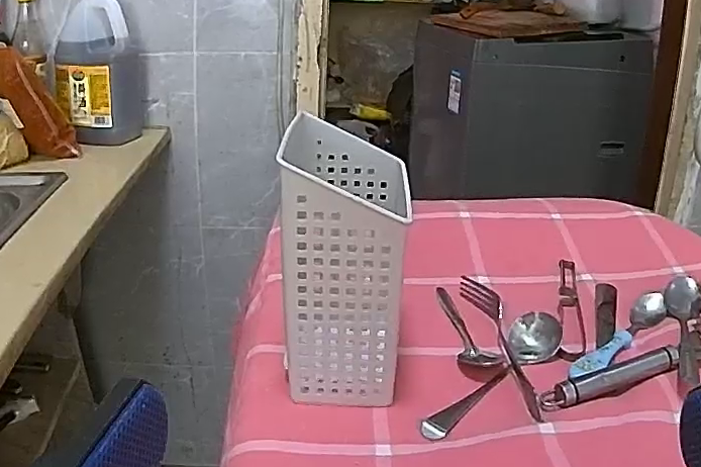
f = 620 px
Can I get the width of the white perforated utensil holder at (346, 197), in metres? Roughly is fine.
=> 0.07 m.
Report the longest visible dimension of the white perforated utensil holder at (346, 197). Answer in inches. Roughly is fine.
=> 8 in.
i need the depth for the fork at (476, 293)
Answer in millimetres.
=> 552 mm.
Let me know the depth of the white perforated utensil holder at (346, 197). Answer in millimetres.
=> 340 mm.
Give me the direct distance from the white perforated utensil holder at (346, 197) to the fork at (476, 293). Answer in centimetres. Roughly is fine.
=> 24 cm.
